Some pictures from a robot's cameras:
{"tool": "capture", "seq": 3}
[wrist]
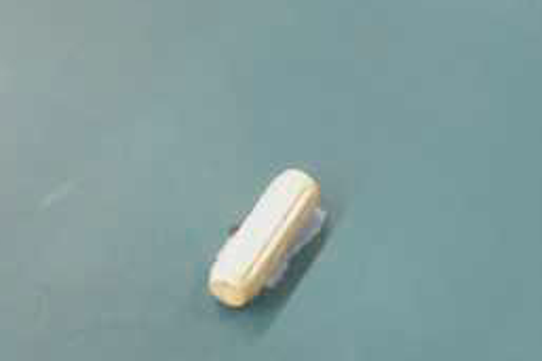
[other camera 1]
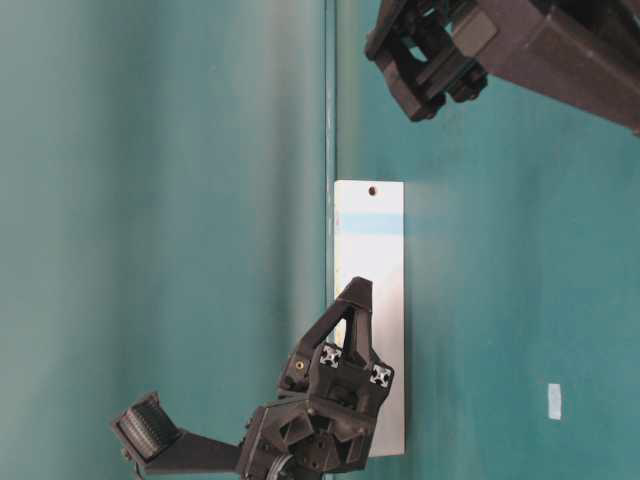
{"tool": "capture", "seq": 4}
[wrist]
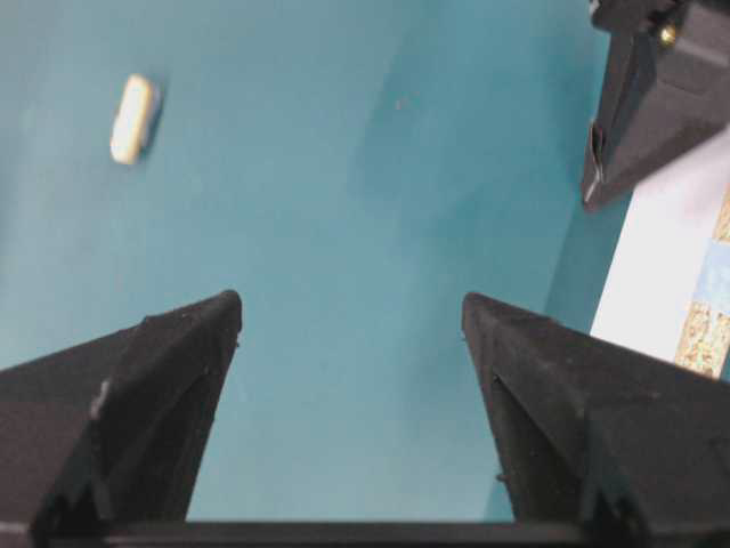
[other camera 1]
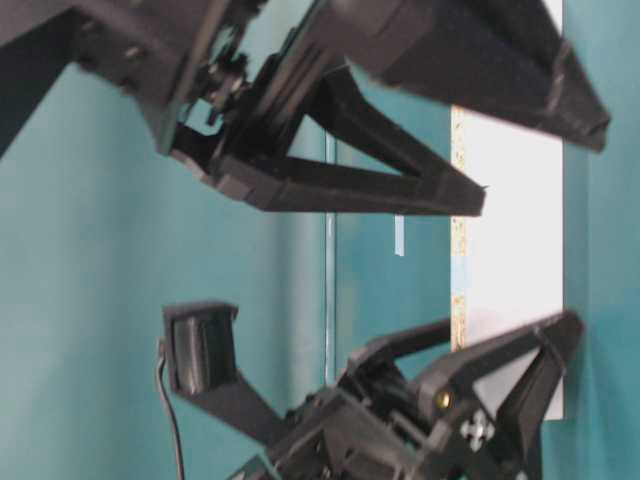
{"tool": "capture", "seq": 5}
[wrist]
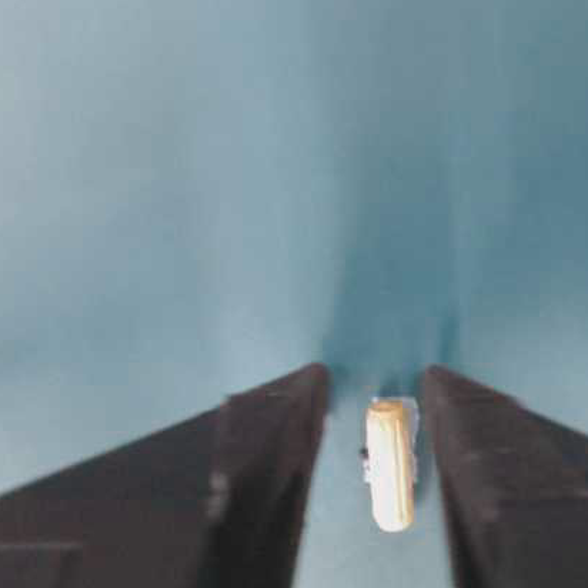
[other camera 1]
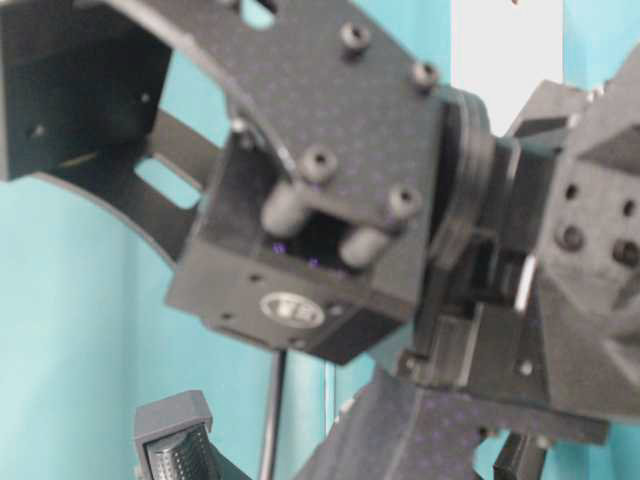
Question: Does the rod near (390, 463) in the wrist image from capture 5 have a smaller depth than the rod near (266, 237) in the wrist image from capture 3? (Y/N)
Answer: Y

